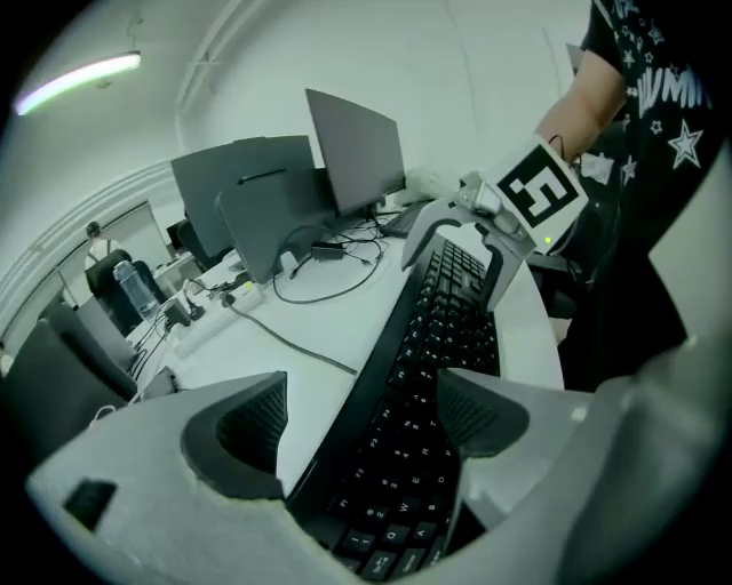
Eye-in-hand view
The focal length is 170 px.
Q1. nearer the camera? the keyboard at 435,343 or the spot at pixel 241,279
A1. the keyboard at 435,343

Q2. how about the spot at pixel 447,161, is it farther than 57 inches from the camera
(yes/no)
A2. no

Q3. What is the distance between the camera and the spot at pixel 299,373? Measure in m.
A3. 0.211 meters

